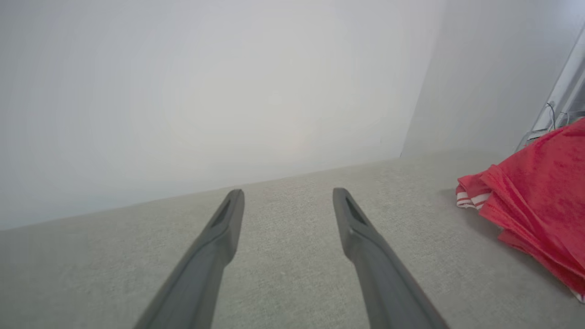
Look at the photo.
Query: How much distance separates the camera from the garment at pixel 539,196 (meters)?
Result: 0.237m
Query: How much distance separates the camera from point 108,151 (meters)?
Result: 0.412m
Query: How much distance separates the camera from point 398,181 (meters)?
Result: 0.359m
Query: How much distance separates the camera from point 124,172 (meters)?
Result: 0.438m
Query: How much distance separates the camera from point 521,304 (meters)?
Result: 0.192m
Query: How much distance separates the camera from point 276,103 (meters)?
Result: 0.494m
